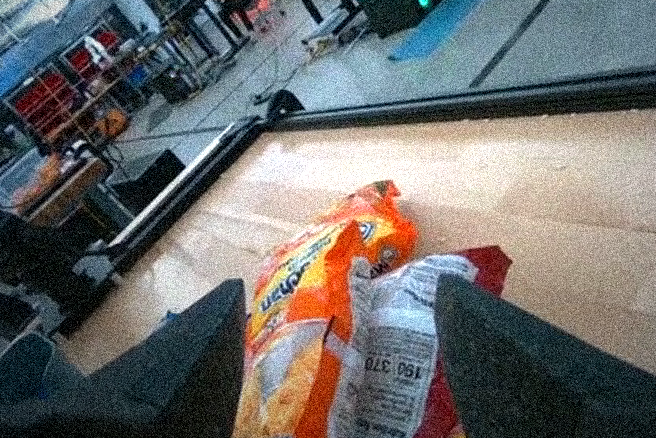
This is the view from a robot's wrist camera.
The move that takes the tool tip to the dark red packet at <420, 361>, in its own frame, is 1.8 inches to the right, 3.1 inches down and 3.5 inches forward.
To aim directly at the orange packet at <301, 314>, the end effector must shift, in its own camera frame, down.
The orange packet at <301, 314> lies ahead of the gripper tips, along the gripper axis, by 4.9 inches.
